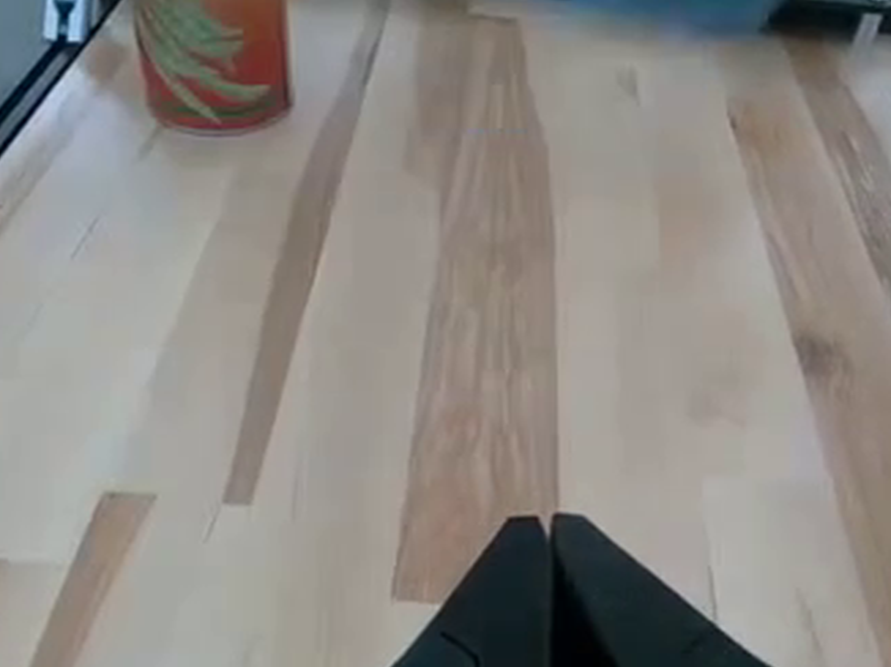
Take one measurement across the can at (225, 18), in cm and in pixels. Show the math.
Real size ≈ 6.2 cm
Endpoints: (136, 24), (286, 14)
Apparent size = √((286 - 136)² + (24 - 14)²) = 150 px
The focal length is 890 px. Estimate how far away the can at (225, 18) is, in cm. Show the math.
Depth = focal length · real size / apparent size = 890 · 6.2 / 150 = 36.8 cm
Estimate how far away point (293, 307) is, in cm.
32.3
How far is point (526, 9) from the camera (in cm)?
50.8
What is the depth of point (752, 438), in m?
0.295
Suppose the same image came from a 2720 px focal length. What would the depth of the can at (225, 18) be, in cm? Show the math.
Depth = focal length · real size / apparent size = 2720 · 6.2 / 150 = 112.4 cm
